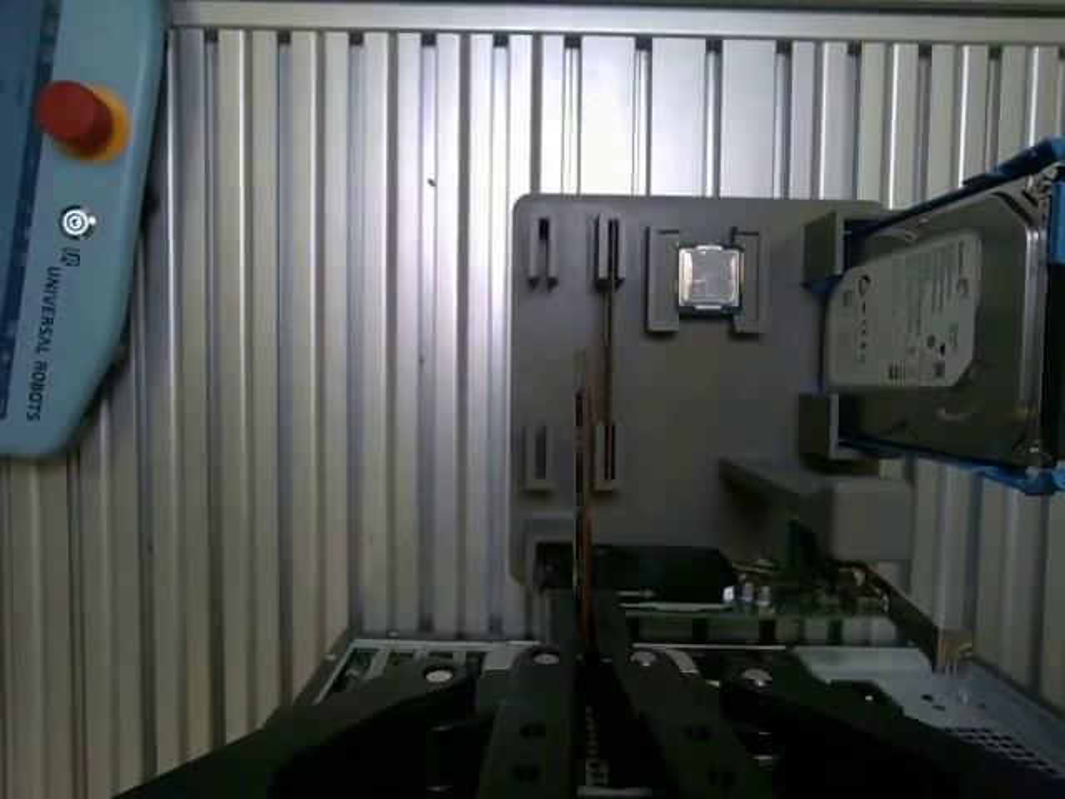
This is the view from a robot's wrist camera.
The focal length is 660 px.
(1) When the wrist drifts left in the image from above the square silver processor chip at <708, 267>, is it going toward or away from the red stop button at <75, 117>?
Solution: Toward.
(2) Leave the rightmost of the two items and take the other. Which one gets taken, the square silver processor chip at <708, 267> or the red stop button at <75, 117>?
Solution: The red stop button.
